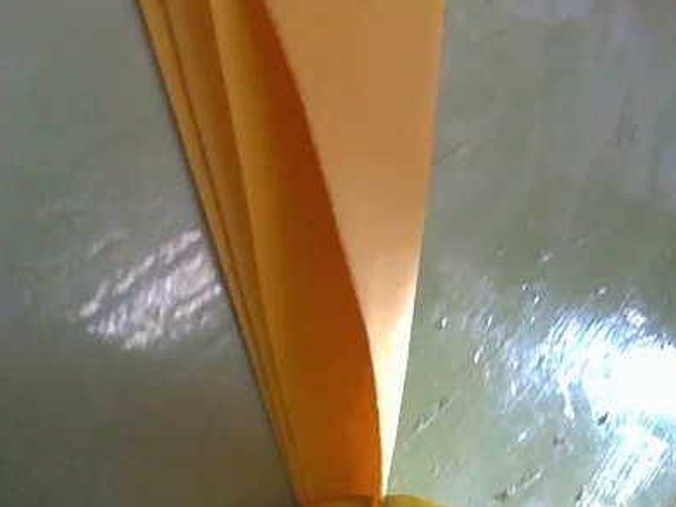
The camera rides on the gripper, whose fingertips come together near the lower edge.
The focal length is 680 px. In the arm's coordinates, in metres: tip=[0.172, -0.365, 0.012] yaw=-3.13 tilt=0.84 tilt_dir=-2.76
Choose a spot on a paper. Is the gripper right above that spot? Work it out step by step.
Paper: at (337, 121)
Going straight down, the gripper lands at: (377, 487)
Offset right in the picture ~ -0.008 m
Offset up in the picture ~ 0.050 m
Picture right, in the arm's axes = (cos(yaw), sin(yaw)) = (cos(-3.13), sin(-3.13)) = (-1.000, -0.012)
Picture up, in the arm's axes = (-sin(yaw), cos(yaw)) = (0.012, -1.000)
Move = offset right * picture right + offset up * picture up = -0.008 * (-1.000, -0.012) + 0.050 * (0.012, -1.000) = (0.009, -0.050) m
Goal = tip + move = (0.172, -0.365) + (0.009, -0.050) = (0.181, -0.415) m
Distance to move = sqrt(0.009**2 + (-0.050)**2) = 0.051 m
Lined up (within 0.02 m)? 0.051 >= 0.02, so no
